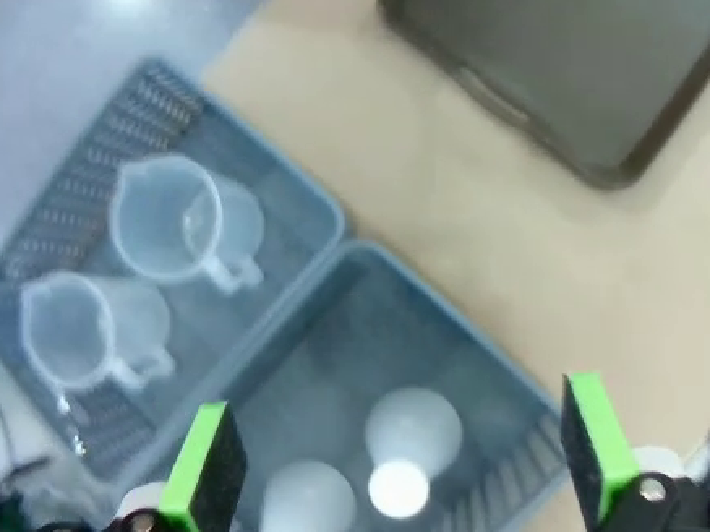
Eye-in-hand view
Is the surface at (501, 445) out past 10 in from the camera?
Yes.
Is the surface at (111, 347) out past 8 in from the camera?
Yes.
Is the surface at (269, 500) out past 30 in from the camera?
No.
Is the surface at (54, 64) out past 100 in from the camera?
No.
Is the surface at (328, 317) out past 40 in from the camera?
No.
